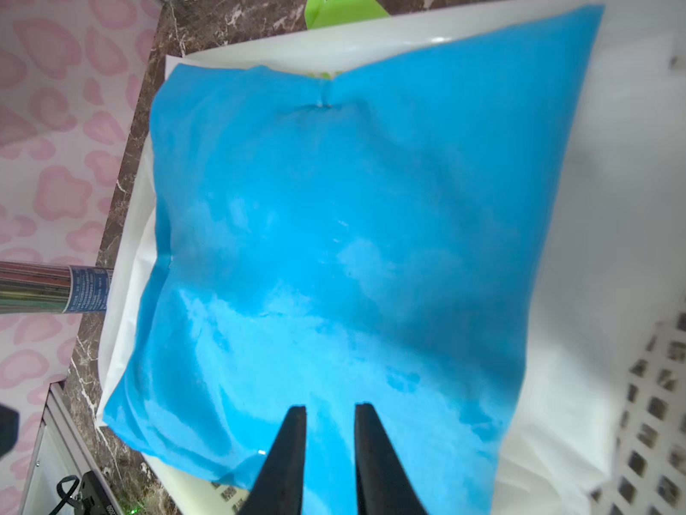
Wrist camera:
Is the point at x=110, y=490 at a shallower depth than the point at x=393, y=52? Yes or no?
Answer:
No.
Say how far the point at x=393, y=52 is from the point at x=476, y=192. (in millimeters)
Answer:
About 73 millimetres.
From this vantage point, how far off is the point at x=476, y=192 (millimeters)?
Answer:
About 111 millimetres.
the point at x=481, y=196 further from lens than the point at x=52, y=168
Yes or no?
Answer:
No.
Can you measure the point at x=6, y=320 to the point at x=48, y=73 (millimeters)?
Answer:
About 393 millimetres.
I'm wondering how far the point at x=481, y=196 is from the point at x=110, y=490. (in millimeters)
Answer:
About 613 millimetres.
Guess how far the point at x=48, y=73 is from the lens. (in millimeters)
Answer:
About 420 millimetres.
distance camera the point at x=6, y=320
(in millimeters)
Answer:
About 462 millimetres.
